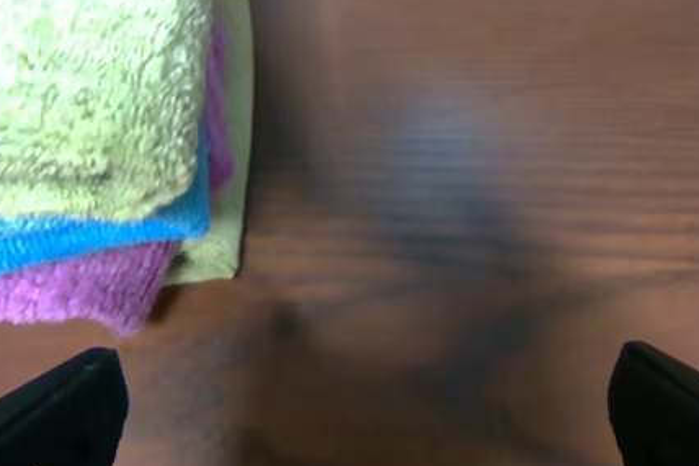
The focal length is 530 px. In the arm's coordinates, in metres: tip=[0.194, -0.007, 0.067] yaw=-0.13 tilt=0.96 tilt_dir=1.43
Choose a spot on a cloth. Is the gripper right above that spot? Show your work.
Cloth: at (22, 44)
Where the gripper would land: (351, 415)
Error right in the image ≈ -0.059 m
Error up in the image ≈ 0.049 m
Image right, in the arm's axes = (cos(yaw), sin(yaw)) = (cos(-0.13), sin(-0.13)) = (0.992, -0.130)
Image up, in the arm's axes = (-sin(yaw), cos(yaw)) = (0.130, 0.992)
Move = error right × image right + error up × image up = -0.059 × (0.992, -0.130) + 0.049 × (0.130, 0.992) = (-0.052, 0.056) m
Goal = tip + move = (0.194, -0.007) + (-0.052, 0.056) = (0.142, 0.049) m
Distance to move = √((-0.052)² + 0.056²) = 0.076 m
Lined up (within 0.02 m)? 0.076 ≥ 0.02, so no
